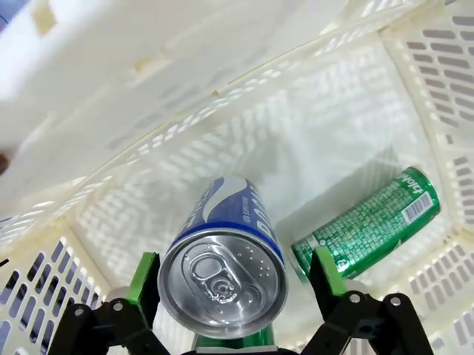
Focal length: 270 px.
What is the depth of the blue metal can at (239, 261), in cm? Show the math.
Actual span: about 4.6 cm
Endpoints: (173, 242), (285, 275)
Apparent span = sqrt((285 - 173)^2 + (275 - 242)^2) = 117 px
Depth = focal length * actual span / apparent span = 270 * 4.6 / 117 = 10.6 cm
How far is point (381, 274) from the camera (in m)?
0.24
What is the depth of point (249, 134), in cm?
21.5
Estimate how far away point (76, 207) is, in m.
0.23
